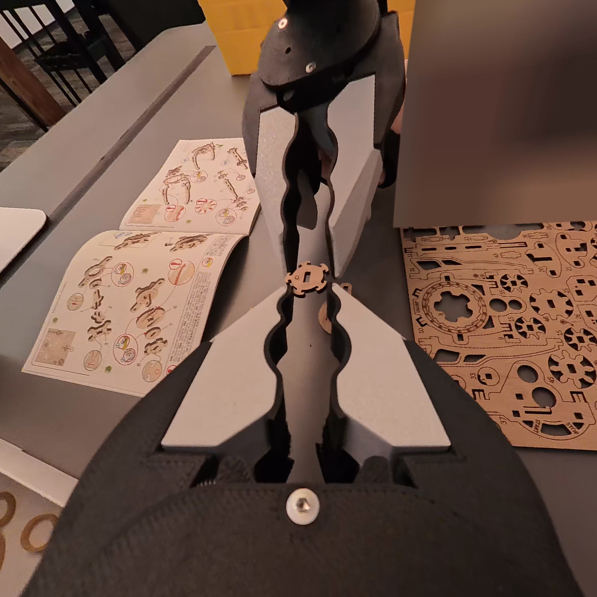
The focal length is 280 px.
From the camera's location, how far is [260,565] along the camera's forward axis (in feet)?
0.137

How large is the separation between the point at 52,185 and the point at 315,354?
40.6cm

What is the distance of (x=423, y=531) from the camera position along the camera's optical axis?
44 millimetres

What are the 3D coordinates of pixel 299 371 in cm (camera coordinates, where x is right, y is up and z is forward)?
(0.1, -4.8, 18.1)

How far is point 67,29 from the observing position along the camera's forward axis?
1.437 metres

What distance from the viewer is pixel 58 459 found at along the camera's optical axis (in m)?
0.181

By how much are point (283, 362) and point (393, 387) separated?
0.388 feet

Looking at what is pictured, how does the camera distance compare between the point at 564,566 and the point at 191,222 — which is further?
the point at 191,222

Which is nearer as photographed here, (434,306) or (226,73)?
(434,306)

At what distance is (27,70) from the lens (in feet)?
7.268

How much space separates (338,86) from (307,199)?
0.063m

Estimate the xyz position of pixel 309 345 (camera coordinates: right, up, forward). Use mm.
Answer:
(8, -33, 189)

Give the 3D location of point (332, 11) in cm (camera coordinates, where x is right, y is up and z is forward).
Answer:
(1.9, 15.5, 15.9)

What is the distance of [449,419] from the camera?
0.066 metres

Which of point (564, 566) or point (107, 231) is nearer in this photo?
point (564, 566)

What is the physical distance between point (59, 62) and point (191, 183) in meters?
2.322

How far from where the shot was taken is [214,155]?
339mm

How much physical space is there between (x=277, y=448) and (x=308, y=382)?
0.042 metres

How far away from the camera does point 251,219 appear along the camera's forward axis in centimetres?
26.4

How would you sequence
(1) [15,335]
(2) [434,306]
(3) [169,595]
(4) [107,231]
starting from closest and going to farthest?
(3) [169,595] < (2) [434,306] < (1) [15,335] < (4) [107,231]

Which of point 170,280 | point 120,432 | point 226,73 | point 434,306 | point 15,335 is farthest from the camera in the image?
point 226,73

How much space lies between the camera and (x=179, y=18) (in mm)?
825

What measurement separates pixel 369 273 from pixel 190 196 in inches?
8.12
